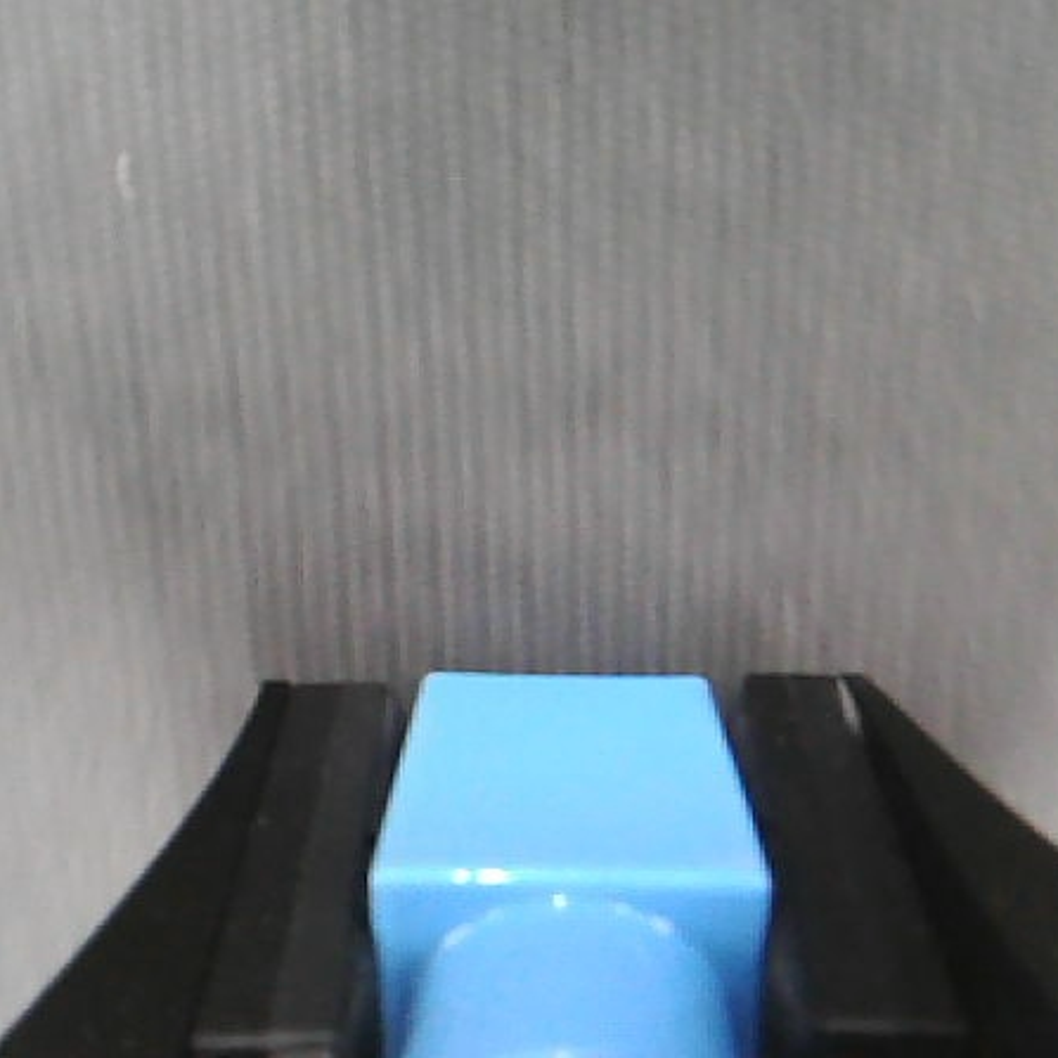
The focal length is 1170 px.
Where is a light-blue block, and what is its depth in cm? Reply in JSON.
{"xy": [573, 881], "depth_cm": 8.4}
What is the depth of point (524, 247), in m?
0.113
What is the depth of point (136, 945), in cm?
8.0
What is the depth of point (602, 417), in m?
0.117
